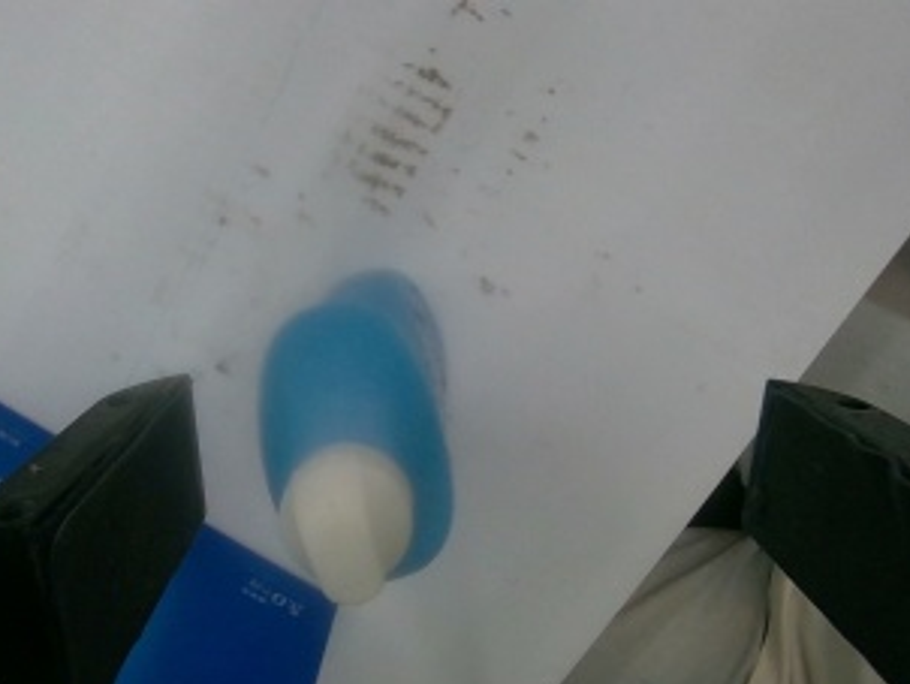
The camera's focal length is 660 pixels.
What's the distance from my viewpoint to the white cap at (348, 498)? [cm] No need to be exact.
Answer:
Approx. 15 cm
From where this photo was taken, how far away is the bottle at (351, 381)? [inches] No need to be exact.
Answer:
Approx. 7 in
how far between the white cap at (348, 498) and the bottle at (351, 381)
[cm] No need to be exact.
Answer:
Approx. 4 cm
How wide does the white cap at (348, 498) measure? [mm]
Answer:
Approx. 30 mm
